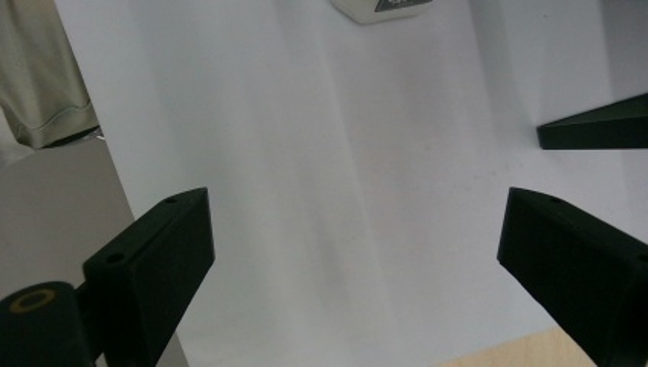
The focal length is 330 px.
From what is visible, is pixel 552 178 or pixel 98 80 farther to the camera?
pixel 552 178

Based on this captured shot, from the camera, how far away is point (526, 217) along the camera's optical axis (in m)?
0.086

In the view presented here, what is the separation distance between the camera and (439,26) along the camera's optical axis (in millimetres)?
197

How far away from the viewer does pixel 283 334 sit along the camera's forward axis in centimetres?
20.8

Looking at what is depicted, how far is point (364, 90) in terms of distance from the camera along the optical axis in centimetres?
19.7

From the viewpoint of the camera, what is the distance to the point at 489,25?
0.655 ft

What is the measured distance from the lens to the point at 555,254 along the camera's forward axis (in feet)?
0.252

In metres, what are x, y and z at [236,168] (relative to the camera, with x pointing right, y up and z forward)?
(-0.051, 0.008, 0.195)

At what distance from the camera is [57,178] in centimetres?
88.7

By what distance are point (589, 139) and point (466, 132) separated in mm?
60

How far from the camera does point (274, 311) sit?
0.206m

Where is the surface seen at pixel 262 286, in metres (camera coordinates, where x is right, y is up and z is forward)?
(-0.038, -0.064, 0.204)

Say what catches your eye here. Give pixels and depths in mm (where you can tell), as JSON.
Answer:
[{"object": "box", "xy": [378, 8]}, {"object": "rack", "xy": [596, 130], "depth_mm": 164}]

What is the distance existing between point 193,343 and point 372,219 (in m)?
0.134

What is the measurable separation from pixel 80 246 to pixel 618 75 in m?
1.136

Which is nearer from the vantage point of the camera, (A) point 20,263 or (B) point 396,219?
(B) point 396,219

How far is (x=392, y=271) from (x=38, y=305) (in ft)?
0.603
